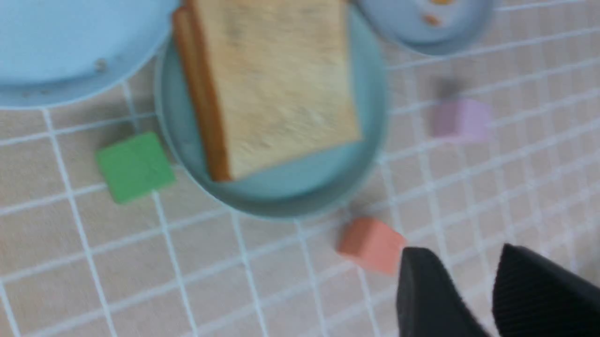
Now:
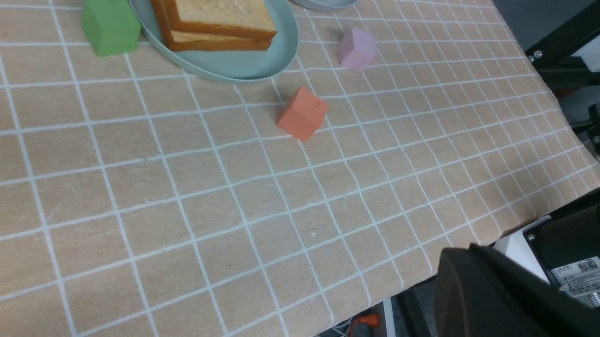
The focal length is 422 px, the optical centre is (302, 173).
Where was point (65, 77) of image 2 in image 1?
[75, 247]
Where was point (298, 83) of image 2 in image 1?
[372, 183]
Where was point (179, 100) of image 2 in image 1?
[220, 247]
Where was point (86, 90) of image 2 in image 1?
[102, 262]
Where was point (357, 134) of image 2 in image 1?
[433, 244]
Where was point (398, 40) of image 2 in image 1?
[515, 75]
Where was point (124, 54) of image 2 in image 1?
[153, 192]
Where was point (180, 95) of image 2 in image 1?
[221, 238]
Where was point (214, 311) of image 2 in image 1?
out of view
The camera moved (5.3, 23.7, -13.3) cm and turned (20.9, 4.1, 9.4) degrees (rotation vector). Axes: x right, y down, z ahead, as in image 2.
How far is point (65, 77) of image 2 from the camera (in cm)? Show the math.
Same point in image 1: (75, 247)
Lens distortion: small
Corrected for the turn = (75, 247) rotated by (-20.9, -4.1, -9.4) degrees = (24, 483)
Disparity in y = 483 - 77 = 406 px
Pixels from centre = 483 - 173 = 310 px
Depth = (focal length * move down - pixels from centre * move ahead) / disparity = (422 * 23.7 - 310 * (-13.3)) / 406 = (10001.4 - (-4123)) / 406 = 14124.4 / 406 = 34.8 cm
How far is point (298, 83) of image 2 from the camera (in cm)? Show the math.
Same point in image 1: (372, 183)
Lens distortion: small
Corrected for the turn = (372, 183) rotated by (-20.9, -4.1, -9.4) degrees = (359, 334)
Disparity in y = 334 - 83 = 251 px
Pixels from centre = 334 - 173 = 161 px
Depth = (focal length * move down - pixels from centre * move ahead) / disparity = (422 * 23.7 - 161 * (-13.3)) / 251 = (10001.4 - (-2141.3)) / 251 = 12142.7 / 251 = 48.4 cm
